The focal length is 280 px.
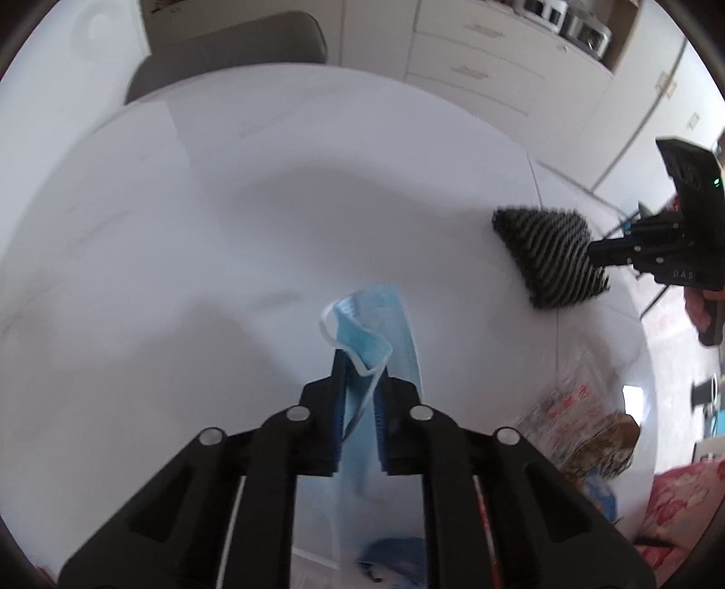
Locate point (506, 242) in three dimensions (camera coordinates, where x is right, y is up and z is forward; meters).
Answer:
(0.133, 0.048, 0.223)

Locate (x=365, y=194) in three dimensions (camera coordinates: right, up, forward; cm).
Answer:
(0.7, 9.1, 24.0)

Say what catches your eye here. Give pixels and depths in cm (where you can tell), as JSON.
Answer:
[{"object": "round white table", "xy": [226, 204], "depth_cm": 22.6}, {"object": "blue face mask", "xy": [375, 330]}]

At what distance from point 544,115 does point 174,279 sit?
196.6cm

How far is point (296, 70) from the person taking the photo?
361mm

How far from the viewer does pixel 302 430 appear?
72 mm

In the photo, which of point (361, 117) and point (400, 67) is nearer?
point (361, 117)

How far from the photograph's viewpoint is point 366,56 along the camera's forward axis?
1.184 m

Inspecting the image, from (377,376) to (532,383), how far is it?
0.157 m

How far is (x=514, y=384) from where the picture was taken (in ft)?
0.590

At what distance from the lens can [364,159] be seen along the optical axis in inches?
10.27

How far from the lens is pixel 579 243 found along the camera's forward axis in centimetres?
22.1

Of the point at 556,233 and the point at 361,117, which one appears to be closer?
the point at 556,233

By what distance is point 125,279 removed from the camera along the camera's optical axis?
0.188 m

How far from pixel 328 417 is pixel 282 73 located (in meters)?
0.519

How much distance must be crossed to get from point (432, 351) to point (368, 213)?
0.410 ft

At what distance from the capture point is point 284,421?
0.242 feet

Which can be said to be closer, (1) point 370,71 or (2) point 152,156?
(2) point 152,156
